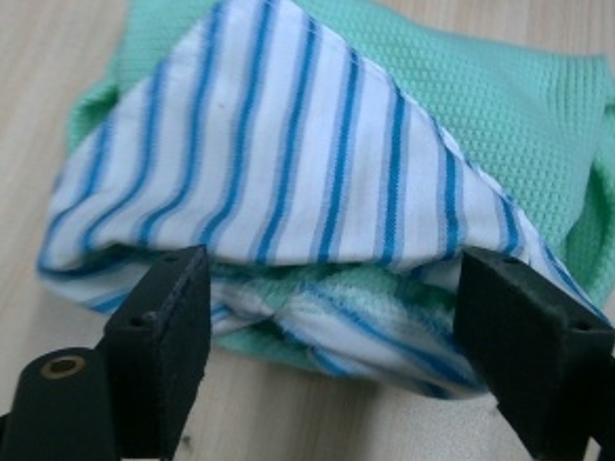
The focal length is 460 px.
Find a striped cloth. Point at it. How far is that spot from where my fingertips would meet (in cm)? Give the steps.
Where the fingertips would meet: pixel (333, 281), depth ≈ 11.4 cm
Striped cloth: pixel (268, 156), depth ≈ 10.5 cm
Forward = object depth − fingertip depth = 10.5 − 11.4 = -0.9 cm
Right of the fingertips ≈ -1.6 cm
Down from the fingertips ≈ -2.9 cm
Distance = √(forward² + right² + down²) = √((-0.9)² + (-1.6)² + (-2.9)²) = 3.4 cm
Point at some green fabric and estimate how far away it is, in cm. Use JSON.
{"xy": [529, 106], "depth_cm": 13.3}
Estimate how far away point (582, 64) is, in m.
0.14
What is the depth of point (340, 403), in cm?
13.6
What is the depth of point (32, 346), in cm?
13.8
